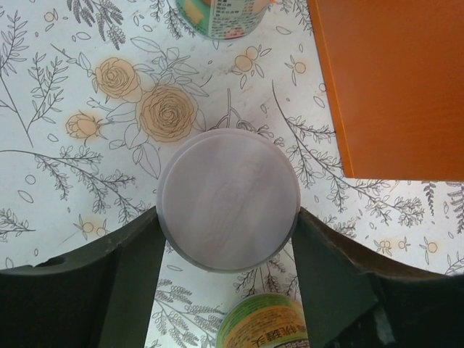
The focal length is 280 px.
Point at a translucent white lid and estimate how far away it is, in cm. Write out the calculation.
Location: (228, 201)
Opposite edges: (156, 200), (299, 200)
Size in pixels = 299 − 156 = 143 px
Physical size ≈ 6.5 cm
Depth = focal length × physical size ÷ size in pixels = 280 × 6.5 ÷ 143 = 12.7 cm
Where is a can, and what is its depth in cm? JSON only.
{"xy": [266, 319], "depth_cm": 16.9}
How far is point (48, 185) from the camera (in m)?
0.183
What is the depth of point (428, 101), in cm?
12.7
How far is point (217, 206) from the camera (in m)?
0.125
